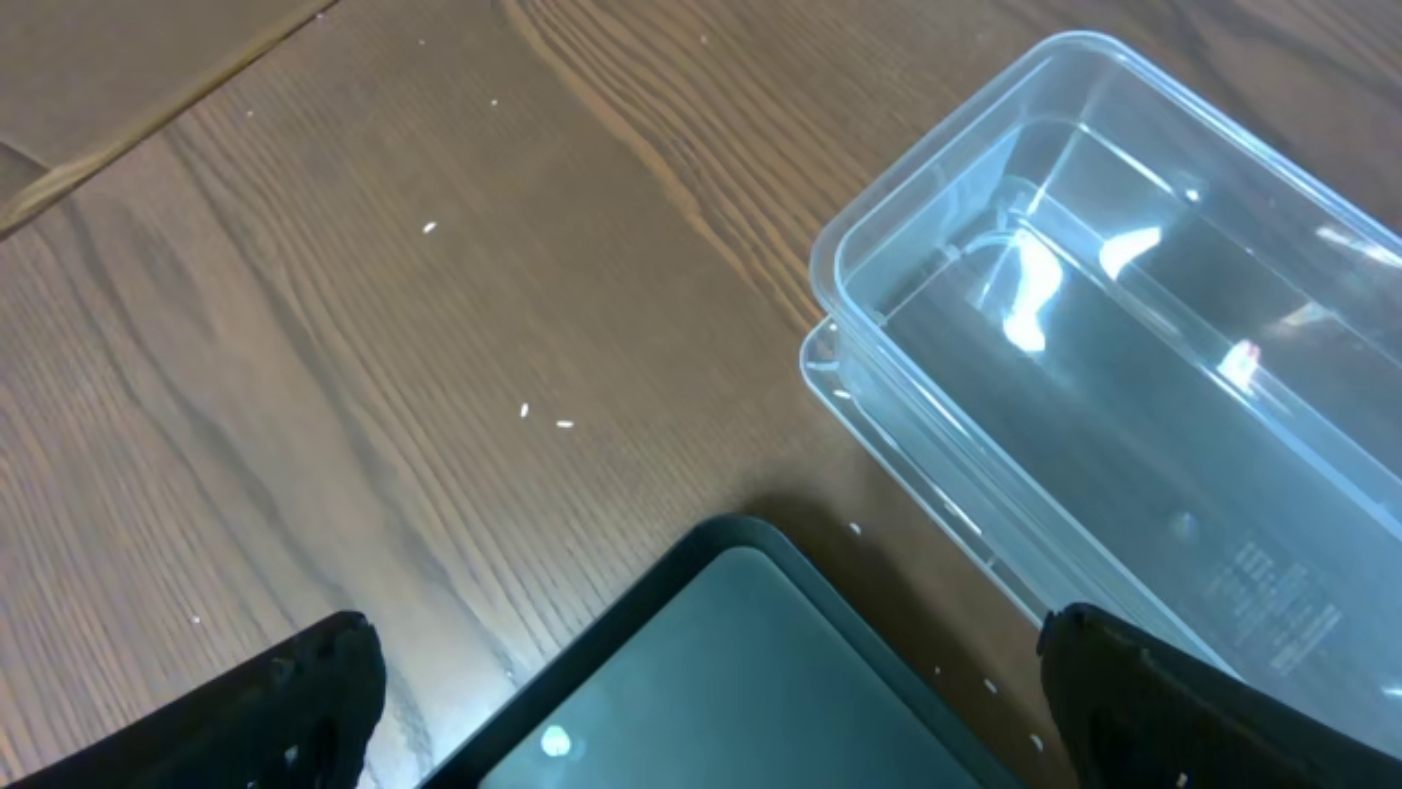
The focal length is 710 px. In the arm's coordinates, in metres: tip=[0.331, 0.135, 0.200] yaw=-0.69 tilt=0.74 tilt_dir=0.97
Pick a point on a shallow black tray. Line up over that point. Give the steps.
Shallow black tray: pixel (745, 691)
Spot straight below the gripper: (741, 618)
Gap right in the image ≈ 0.002 m
Gap up in the image ≈ -0.029 m
Image right, in the arm's axes = (cos(yaw), sin(yaw)) = (cos(-0.69), sin(-0.69)) = (0.771, -0.637)
Image up, in the arm's axes = (-sin(yaw), cos(yaw)) = (0.637, 0.771)
Move = gap right × image right + gap up × image up = 0.002 × (0.771, -0.637) + (-0.029) × (0.637, 0.771) = (-0.017, -0.024) m
New position = tip + move = (0.331, 0.135) + (-0.017, -0.024) = (0.314, 0.111) m
Distance to move = √((-0.017)² + (-0.024)²) = 0.029 m
Lined up already (within 0.02 m)? 0.029 ≥ 0.02, so no
